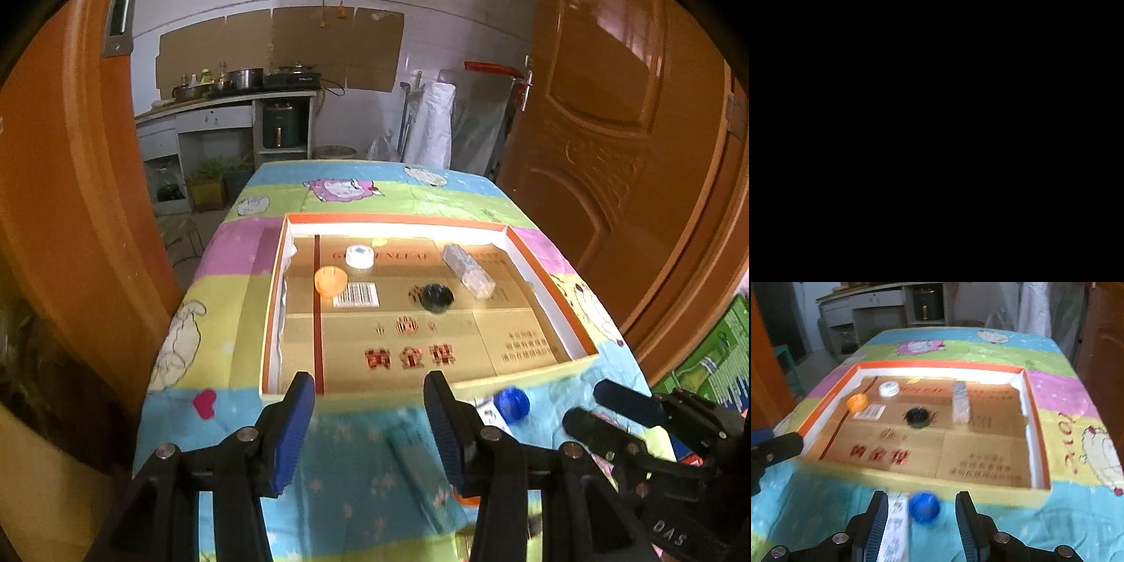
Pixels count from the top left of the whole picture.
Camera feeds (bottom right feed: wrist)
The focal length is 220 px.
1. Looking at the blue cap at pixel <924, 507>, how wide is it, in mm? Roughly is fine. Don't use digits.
thirty millimetres
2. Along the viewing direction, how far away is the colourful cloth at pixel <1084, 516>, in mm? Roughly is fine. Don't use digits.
one hundred sixty-six millimetres
